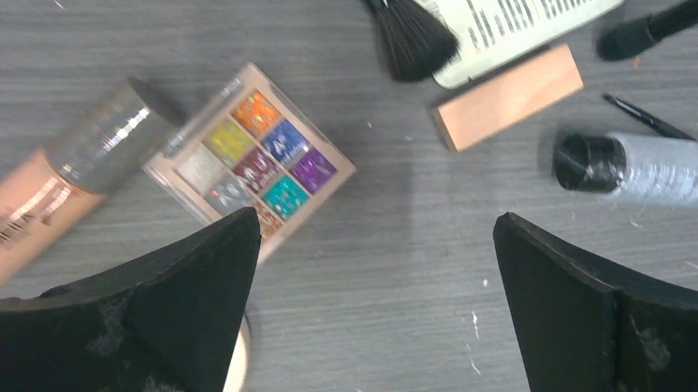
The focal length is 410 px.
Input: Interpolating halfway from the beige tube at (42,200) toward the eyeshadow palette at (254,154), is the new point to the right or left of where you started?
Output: right
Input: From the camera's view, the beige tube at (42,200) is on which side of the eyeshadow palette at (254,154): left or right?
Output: left
